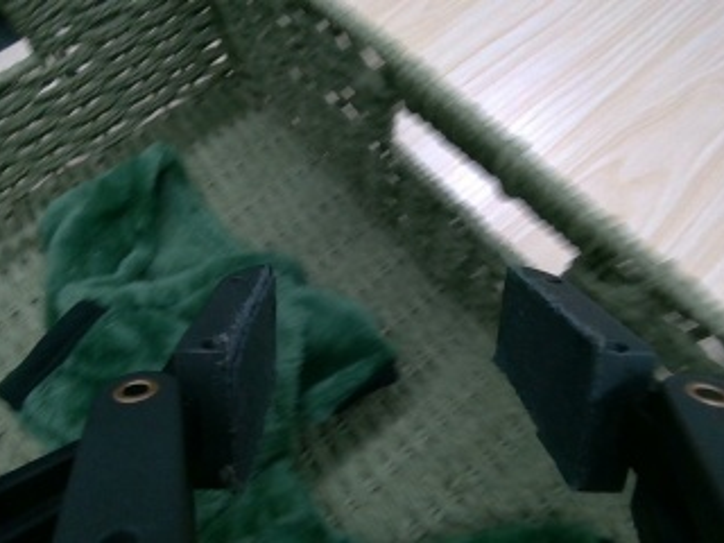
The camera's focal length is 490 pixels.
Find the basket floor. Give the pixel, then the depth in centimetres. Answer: column 433, row 451, 21.7 cm
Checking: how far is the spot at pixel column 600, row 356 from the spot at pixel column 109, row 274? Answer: 22.1 cm.
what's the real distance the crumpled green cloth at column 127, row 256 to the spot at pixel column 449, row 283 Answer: 15.6 cm.
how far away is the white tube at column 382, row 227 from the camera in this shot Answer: Not in this picture.
